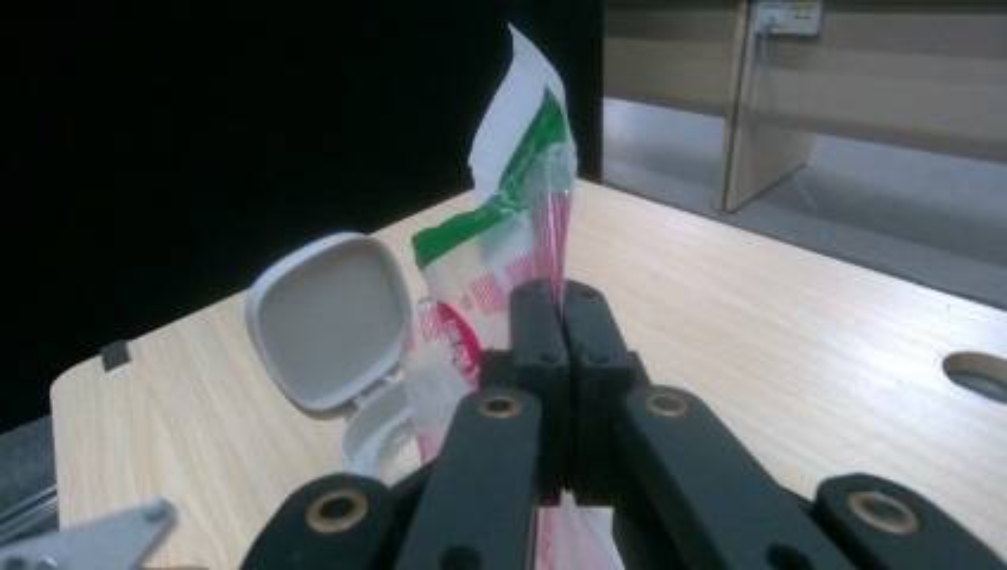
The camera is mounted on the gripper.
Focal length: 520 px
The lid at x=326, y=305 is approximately 0.075 m in width.
